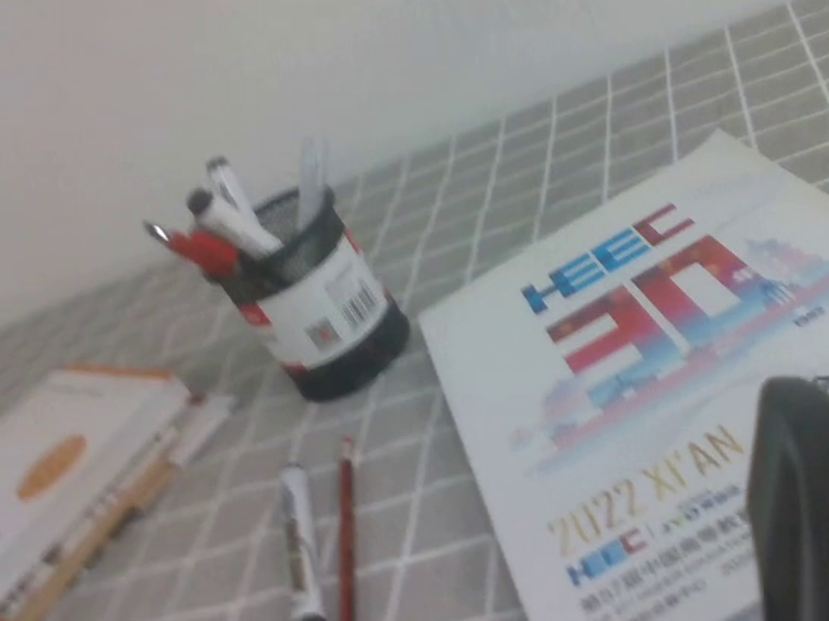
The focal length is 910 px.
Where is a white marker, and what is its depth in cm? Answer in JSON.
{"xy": [217, 215], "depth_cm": 48.3}
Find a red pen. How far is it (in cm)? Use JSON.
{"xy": [200, 246], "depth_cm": 51.6}
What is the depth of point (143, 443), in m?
0.576
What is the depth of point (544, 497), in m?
0.374
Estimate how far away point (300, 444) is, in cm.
53.4
